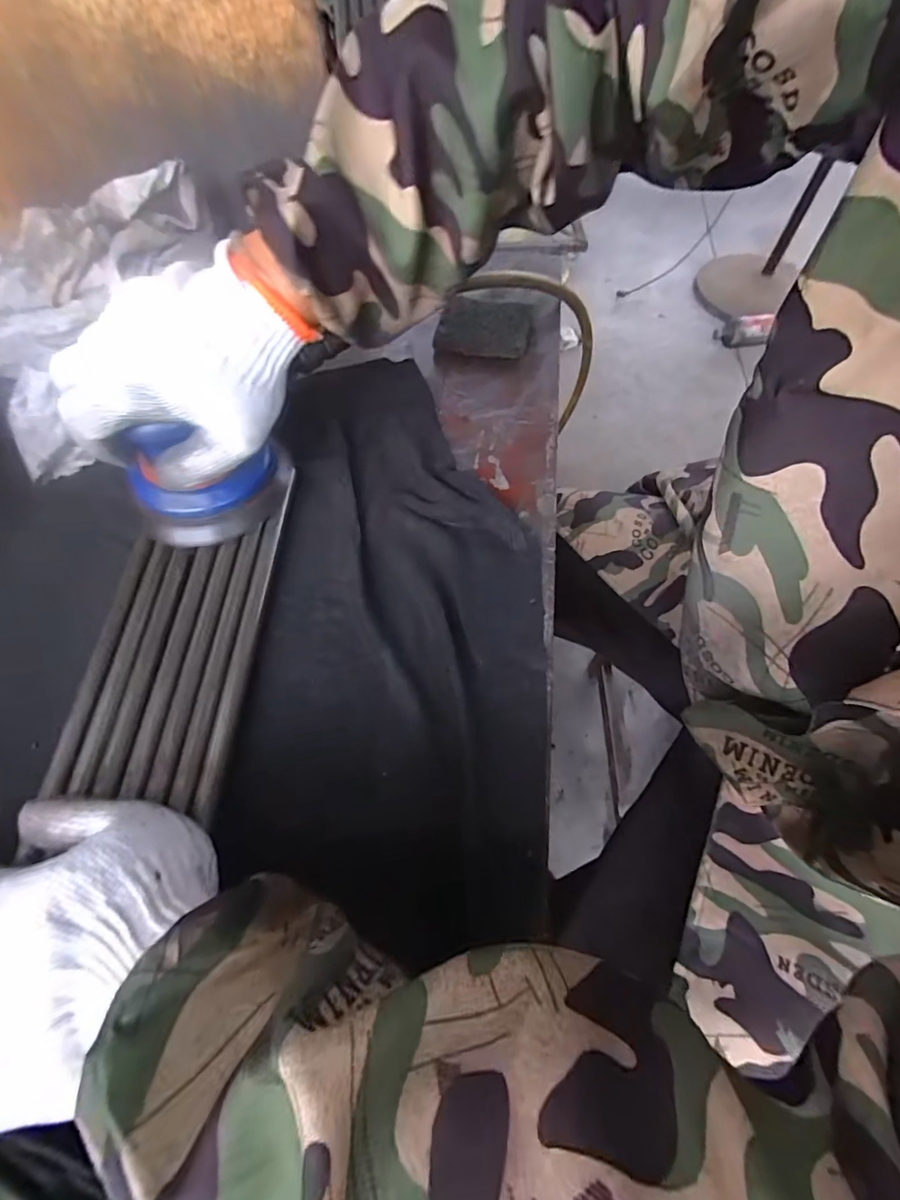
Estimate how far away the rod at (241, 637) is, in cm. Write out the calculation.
Edge pixels: (286, 452), (202, 824)
True span ≈ 25.4 cm
Span in the image = √((286 − 202)² + (824 − 452)²) = 381 px
Focal length ≈ 470 px
Depth = focal length × true span ÷ span in the image = 470 × 25.4 ÷ 381 = 31.3 cm
